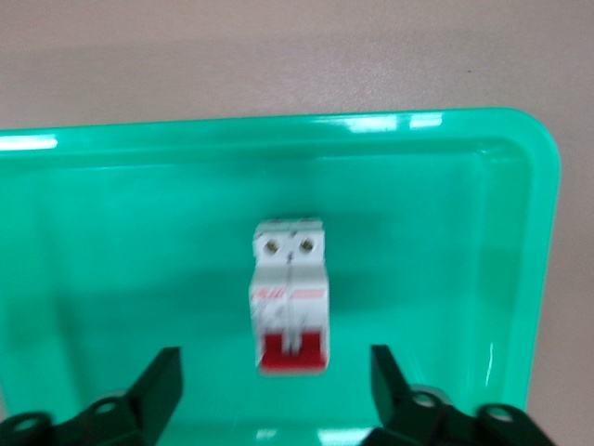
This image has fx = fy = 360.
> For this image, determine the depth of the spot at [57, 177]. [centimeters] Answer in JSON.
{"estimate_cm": 21.8}
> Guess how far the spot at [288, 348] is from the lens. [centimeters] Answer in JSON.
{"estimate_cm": 17.2}
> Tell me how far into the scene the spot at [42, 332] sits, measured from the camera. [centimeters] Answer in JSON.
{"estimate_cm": 23.9}
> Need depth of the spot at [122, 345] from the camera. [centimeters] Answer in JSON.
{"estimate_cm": 24.9}
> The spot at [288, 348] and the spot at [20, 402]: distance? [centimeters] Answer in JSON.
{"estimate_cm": 19.6}
